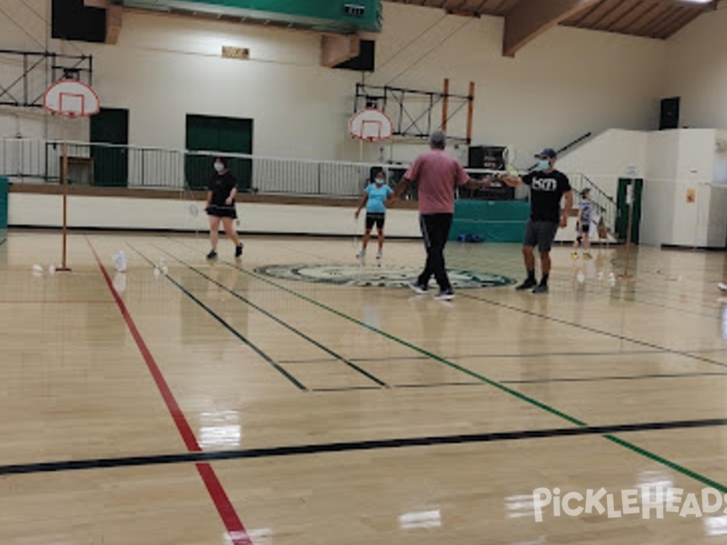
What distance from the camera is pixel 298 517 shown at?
9.12 ft

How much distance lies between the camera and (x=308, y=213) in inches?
929

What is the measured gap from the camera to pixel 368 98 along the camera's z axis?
25.9 meters

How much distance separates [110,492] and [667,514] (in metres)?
2.07

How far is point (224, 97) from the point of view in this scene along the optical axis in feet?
82.6

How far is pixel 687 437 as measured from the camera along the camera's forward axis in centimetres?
393

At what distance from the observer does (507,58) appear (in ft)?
93.3

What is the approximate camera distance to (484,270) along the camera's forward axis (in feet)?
45.8

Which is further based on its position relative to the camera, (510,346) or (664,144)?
(664,144)

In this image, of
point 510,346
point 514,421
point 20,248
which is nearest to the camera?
point 514,421

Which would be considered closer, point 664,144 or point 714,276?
point 714,276

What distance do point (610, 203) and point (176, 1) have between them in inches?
668

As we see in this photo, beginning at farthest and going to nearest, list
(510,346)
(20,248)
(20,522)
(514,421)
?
(20,248)
(510,346)
(514,421)
(20,522)

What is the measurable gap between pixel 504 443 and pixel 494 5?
25953 millimetres

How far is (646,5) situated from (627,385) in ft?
87.4

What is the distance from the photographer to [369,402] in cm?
441

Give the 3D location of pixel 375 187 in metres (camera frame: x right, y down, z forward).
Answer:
(0.22, -1.55, 14.24)

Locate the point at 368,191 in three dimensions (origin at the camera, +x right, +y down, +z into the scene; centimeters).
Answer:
(10, -148, 1431)

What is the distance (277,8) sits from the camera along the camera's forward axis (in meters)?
20.7

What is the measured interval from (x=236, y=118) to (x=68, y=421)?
73.7ft

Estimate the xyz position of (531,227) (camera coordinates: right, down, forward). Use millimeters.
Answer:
(2210, -586, 10324)

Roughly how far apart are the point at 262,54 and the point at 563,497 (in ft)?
78.3

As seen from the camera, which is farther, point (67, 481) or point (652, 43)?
point (652, 43)
